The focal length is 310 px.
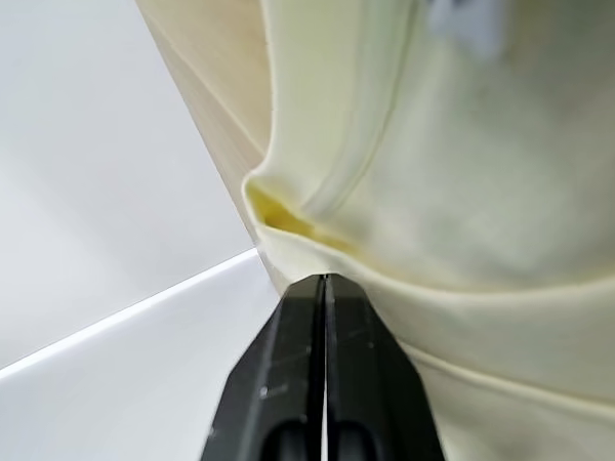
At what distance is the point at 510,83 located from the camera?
0.242 feet

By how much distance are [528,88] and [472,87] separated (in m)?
0.012

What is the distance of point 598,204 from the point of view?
7.0cm

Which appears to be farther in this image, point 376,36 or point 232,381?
point 376,36

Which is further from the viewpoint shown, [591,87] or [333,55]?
[333,55]

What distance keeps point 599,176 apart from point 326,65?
8.1cm

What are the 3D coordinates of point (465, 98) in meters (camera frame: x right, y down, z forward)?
(0.040, -0.033, 0.079)

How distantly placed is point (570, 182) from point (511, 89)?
1.03 inches

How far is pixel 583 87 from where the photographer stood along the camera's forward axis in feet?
0.222

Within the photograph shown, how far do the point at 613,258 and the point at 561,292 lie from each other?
1.4cm

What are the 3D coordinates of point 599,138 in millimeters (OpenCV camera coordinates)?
(66, -21, 68)

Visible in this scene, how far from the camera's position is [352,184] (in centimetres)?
9.5

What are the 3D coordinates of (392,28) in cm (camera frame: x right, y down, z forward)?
(2.3, -5.5, 8.7)

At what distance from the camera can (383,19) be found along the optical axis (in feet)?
0.290

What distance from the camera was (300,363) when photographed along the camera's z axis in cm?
5.9

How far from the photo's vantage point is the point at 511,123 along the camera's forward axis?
0.076m

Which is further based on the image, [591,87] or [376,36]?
[376,36]

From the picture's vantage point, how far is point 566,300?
0.247 feet

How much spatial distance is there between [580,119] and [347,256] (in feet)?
0.213

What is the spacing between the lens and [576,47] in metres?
0.066

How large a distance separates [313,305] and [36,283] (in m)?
0.867
